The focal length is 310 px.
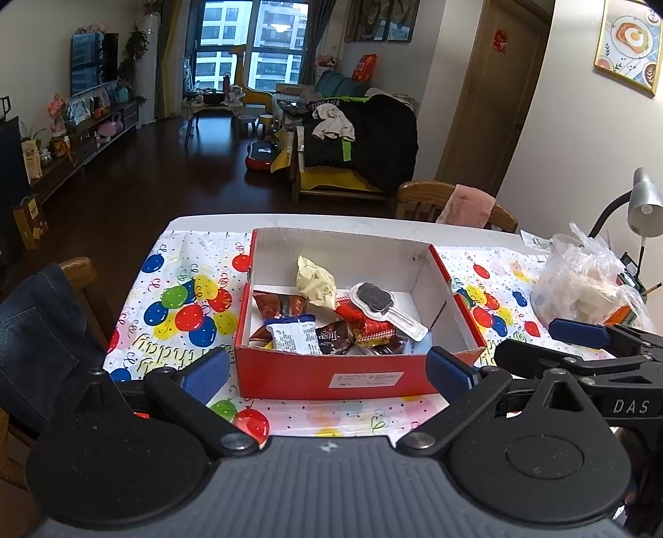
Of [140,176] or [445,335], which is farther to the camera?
[140,176]

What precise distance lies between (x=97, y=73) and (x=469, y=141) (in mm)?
4026

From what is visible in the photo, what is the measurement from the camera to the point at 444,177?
2377mm

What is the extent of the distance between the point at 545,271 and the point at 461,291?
8.26 inches

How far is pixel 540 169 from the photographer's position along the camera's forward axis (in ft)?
3.399

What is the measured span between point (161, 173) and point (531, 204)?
2.753 m

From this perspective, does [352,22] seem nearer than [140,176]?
No

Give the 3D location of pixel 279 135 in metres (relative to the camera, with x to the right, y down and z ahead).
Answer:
(-0.402, -1.168, 2.386)

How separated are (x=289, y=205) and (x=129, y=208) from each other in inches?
47.57

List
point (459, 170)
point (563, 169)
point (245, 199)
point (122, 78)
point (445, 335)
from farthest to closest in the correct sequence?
point (122, 78)
point (459, 170)
point (245, 199)
point (563, 169)
point (445, 335)

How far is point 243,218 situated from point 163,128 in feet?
12.842

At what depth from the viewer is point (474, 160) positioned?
2320 millimetres

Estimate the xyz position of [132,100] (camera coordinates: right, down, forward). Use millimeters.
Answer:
(-2582, -2312, 3001)

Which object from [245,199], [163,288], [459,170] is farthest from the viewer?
[459,170]

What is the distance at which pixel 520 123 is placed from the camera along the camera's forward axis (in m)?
2.113

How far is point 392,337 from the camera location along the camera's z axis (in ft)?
1.329

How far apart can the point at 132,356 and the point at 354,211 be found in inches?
78.82

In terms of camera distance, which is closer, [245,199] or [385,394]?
[385,394]

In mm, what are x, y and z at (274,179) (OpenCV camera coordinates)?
(-446, -805, 2494)

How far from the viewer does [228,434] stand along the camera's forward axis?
61 millimetres

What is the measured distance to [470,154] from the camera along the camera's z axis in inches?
89.47

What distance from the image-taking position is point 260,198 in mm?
2215

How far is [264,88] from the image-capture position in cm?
410.8
